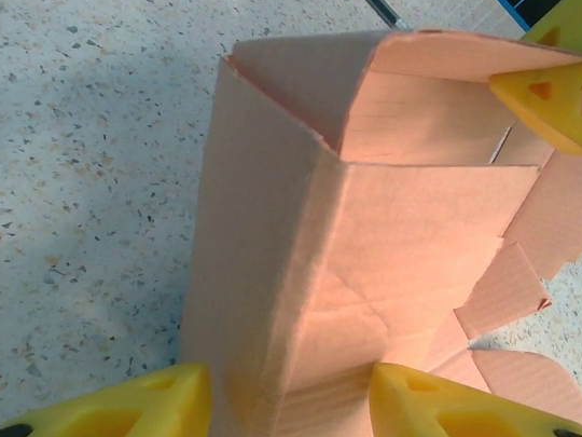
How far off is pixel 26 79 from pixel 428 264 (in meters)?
0.161

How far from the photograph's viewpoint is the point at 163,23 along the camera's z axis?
20.8cm

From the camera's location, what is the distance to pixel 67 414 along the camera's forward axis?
0.214ft

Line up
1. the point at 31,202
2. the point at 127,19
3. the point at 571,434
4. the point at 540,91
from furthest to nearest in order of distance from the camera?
the point at 127,19
the point at 31,202
the point at 540,91
the point at 571,434

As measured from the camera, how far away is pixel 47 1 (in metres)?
0.179

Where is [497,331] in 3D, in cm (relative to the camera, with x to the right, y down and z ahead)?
(11.4, 6.2, 22.9)

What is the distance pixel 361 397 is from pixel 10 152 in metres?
0.138

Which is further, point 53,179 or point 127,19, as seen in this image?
point 127,19

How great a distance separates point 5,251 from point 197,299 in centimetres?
6.9

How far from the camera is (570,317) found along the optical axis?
274mm

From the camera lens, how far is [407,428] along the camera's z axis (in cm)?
6.6

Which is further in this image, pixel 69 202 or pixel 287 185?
pixel 69 202

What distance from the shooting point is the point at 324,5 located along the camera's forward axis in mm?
295

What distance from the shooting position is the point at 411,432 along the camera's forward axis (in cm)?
6.4

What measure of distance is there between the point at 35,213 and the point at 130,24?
0.353 feet

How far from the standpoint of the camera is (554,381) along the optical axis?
22.5 centimetres

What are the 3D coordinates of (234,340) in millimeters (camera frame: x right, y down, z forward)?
(-12, 26, 88)

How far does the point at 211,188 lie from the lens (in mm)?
93

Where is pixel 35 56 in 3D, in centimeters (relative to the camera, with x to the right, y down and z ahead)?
(-10.1, -6.4, 16.4)

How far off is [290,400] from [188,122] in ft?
0.458

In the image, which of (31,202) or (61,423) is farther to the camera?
(31,202)

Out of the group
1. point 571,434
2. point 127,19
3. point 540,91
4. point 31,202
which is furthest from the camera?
point 127,19
